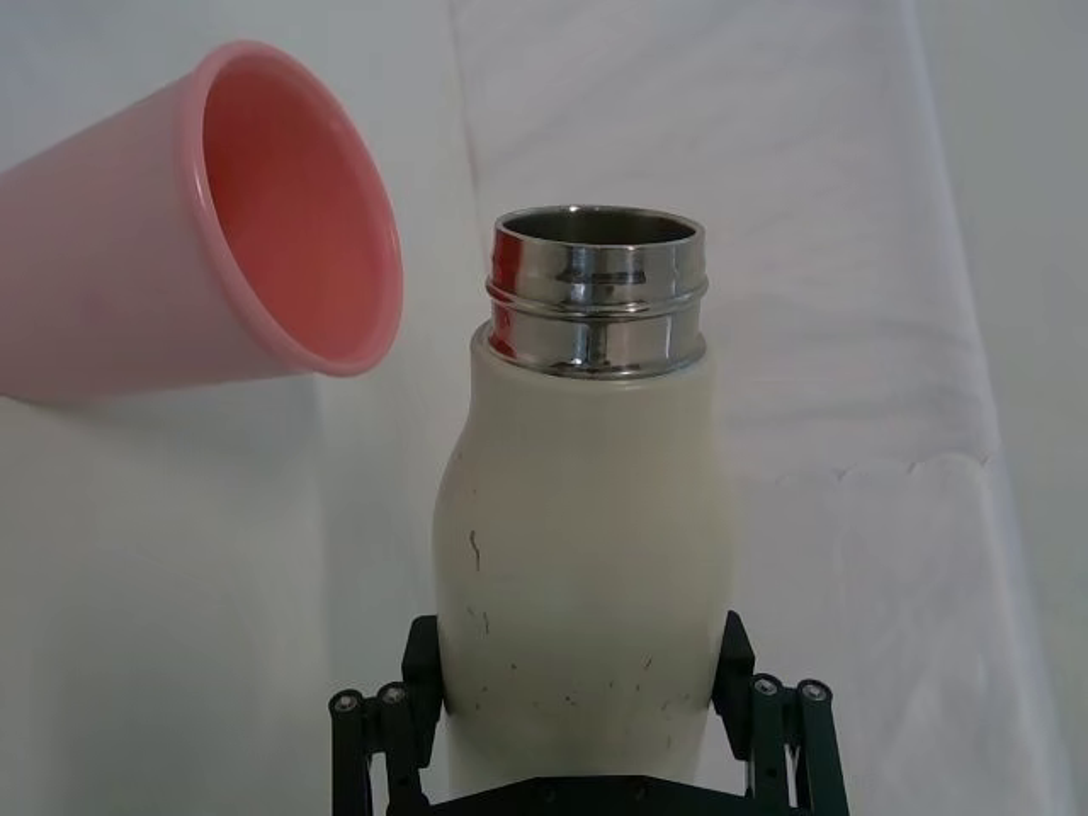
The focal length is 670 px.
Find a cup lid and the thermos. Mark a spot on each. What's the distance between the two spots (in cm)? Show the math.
Cup lid: pixel (206, 223), depth ≈ 11.0 cm
Thermos: pixel (587, 529), depth ≈ 12.1 cm
Offset in the image plane ≈ 8.2 cm
Depth offset = 12.1 - 11.0 = 1.1 cm
Straight-line distance = sqrt(offset in the image plane^2 + depth offset^2) = sqrt(8.2^2 + 1.1^2) = 8.3 cm
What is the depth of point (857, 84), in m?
0.400
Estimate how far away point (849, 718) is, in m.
0.398
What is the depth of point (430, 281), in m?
0.387
